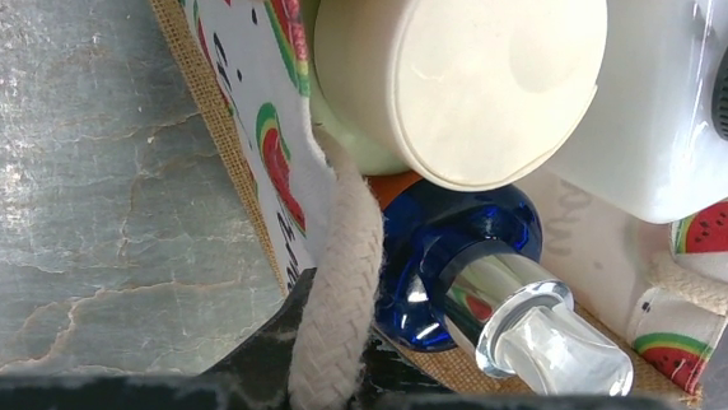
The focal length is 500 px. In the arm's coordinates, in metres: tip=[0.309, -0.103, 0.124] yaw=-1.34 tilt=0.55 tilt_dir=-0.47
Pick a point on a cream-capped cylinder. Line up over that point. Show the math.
Cream-capped cylinder: pixel (461, 27)
Where the gripper would land: (238, 165)
Error right in the image ≈ 0.007 m
Error up in the image ≈ 0.077 m
Image right, in the arm's axes = (cos(yaw), sin(yaw)) = (cos(-1.34), sin(-1.34)) = (0.229, -0.973)
Image up, in the arm's axes = (-sin(yaw), cos(yaw)) = (0.973, 0.229)
Move = error right * image right + error up * image up = 0.007 * (0.229, -0.973) + 0.077 * (0.973, 0.229) = (0.077, 0.011) m
Target = tip + move = (0.309, -0.103) + (0.077, 0.011) = (0.386, -0.092) m
Length of the move = sqrt(0.077^2 + 0.011^2) = 0.078 m
Already lined up (within 0.02 m)? 0.078 >= 0.02, so no
